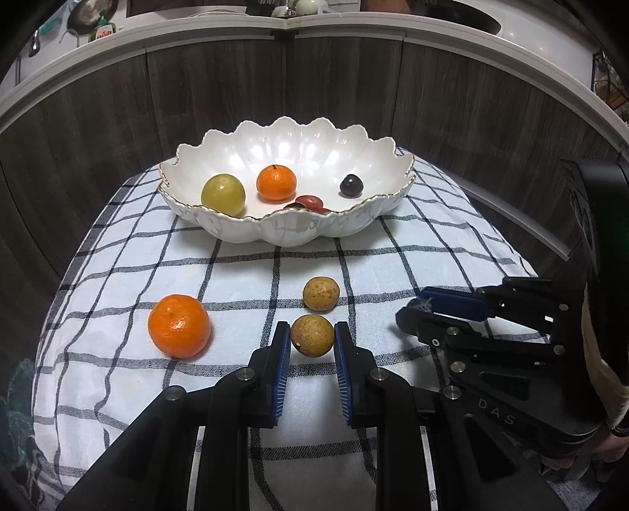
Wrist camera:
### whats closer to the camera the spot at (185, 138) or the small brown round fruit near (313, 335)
The small brown round fruit near (313, 335)

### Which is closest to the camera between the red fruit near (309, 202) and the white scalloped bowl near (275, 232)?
The white scalloped bowl

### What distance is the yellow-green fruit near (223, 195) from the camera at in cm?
21.5 centimetres

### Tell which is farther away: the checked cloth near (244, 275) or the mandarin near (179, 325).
The checked cloth

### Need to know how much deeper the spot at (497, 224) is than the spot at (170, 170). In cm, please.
26.0 centimetres

